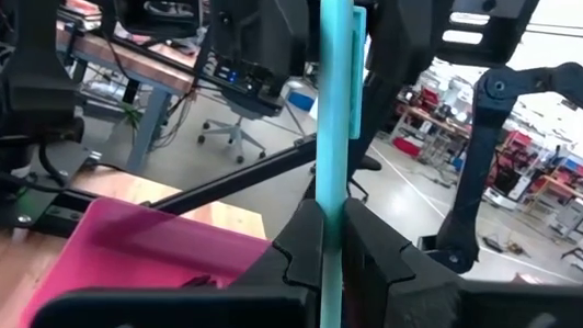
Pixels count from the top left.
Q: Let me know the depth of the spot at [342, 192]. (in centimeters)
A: 9.9 cm.
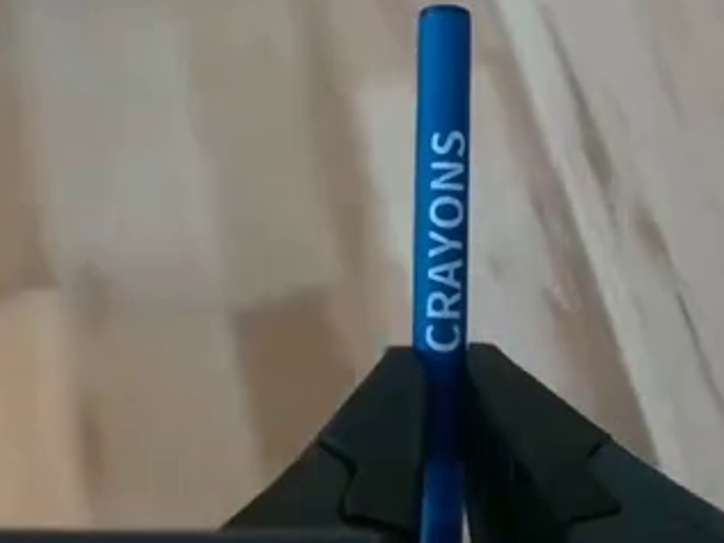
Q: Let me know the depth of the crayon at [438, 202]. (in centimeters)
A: 9.4 cm.
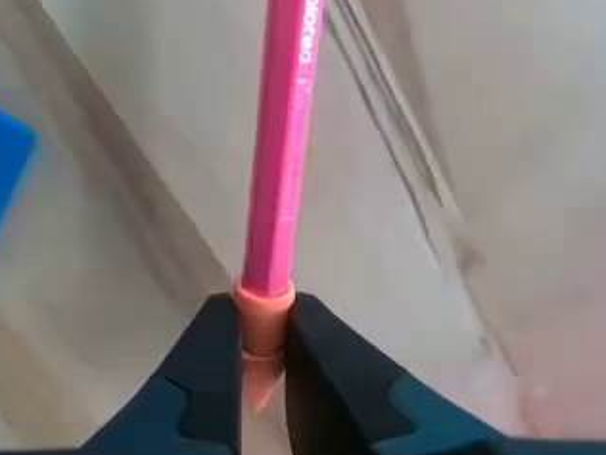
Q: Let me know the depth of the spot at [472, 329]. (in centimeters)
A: 13.3 cm.
